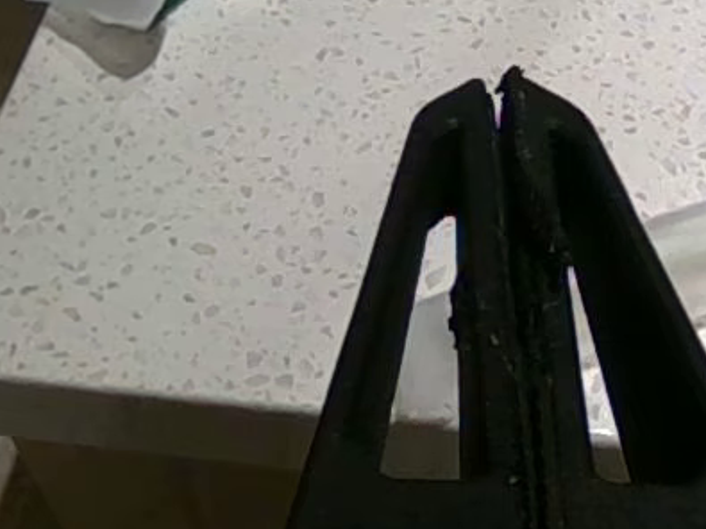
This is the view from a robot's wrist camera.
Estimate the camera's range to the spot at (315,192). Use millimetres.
345 millimetres
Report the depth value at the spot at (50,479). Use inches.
14.6 inches
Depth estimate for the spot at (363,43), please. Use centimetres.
37.9 centimetres
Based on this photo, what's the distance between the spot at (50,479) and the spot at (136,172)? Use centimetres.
10.0 centimetres
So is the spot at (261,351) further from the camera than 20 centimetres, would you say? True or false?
true
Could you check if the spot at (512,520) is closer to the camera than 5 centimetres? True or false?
false
